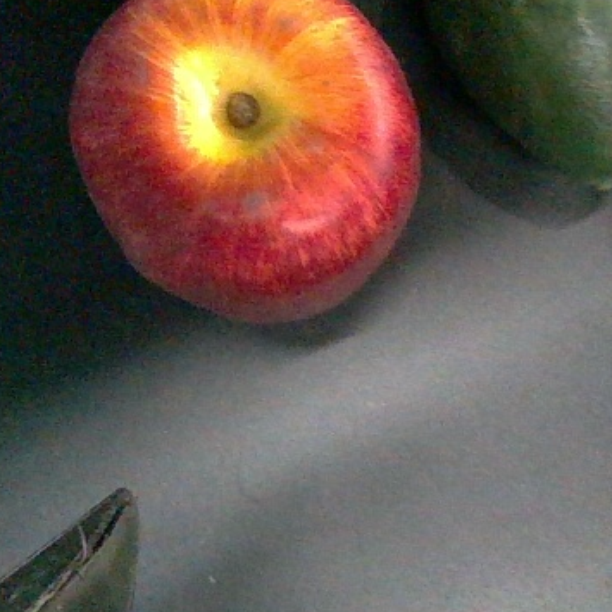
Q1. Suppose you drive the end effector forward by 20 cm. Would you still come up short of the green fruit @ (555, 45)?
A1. no

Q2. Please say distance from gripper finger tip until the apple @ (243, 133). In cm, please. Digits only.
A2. 8.0

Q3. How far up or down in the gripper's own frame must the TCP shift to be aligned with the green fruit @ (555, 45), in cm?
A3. up: 5.5

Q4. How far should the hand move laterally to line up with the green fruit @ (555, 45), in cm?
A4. right: 3.6

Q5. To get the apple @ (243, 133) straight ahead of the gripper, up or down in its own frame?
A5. up

